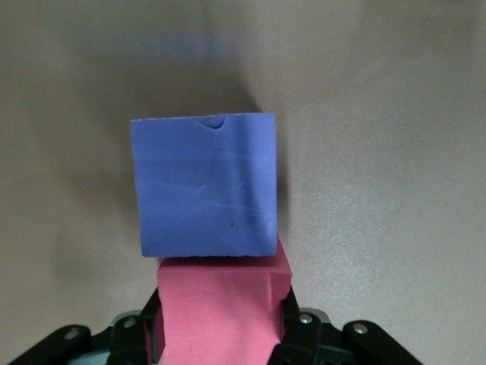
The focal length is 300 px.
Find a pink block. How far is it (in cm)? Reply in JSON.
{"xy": [222, 311], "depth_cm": 12.8}
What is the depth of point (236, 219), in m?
0.122
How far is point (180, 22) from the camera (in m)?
0.165
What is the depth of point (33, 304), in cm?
19.8
